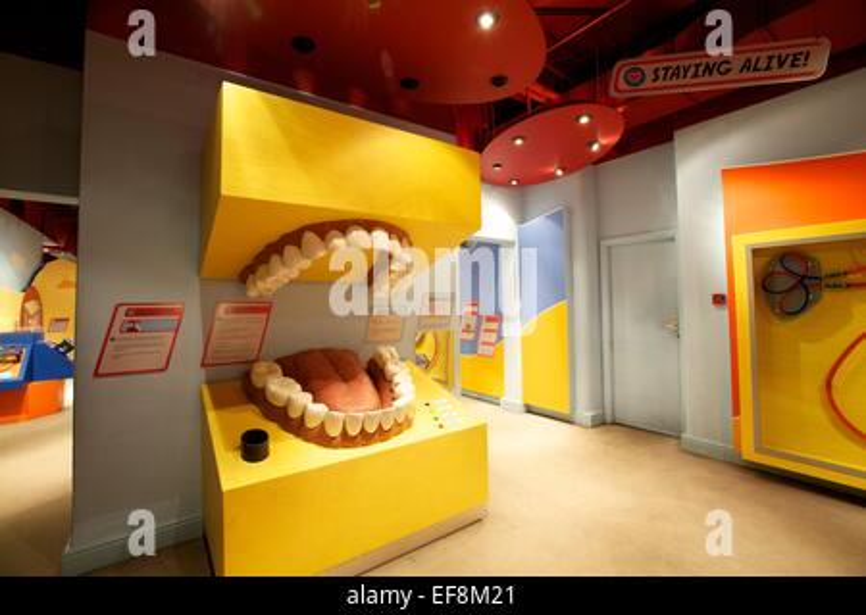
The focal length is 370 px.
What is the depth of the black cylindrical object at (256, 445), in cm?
150.3
